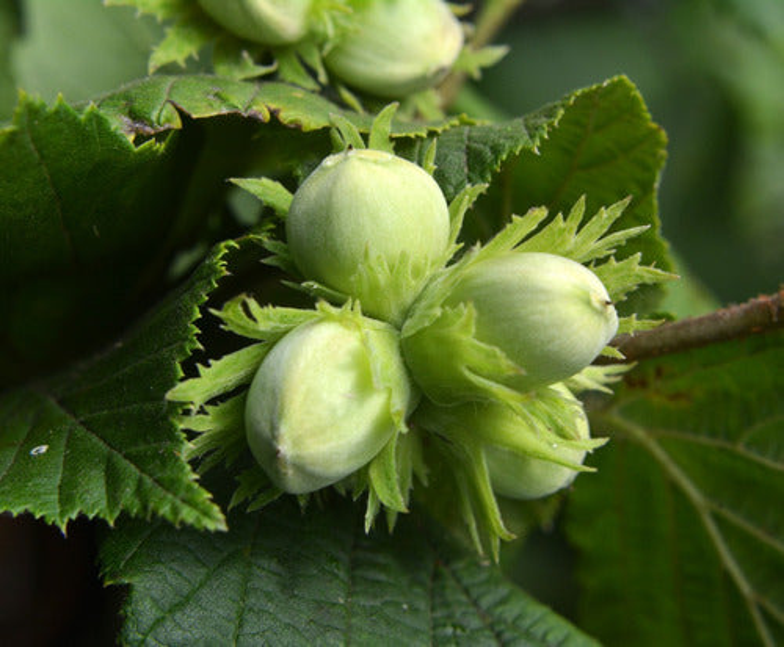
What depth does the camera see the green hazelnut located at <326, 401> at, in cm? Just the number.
14.0
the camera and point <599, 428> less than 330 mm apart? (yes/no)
yes
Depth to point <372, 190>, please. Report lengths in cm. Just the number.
14.7
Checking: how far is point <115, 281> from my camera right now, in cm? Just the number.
18.1
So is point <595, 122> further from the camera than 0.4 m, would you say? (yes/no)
no
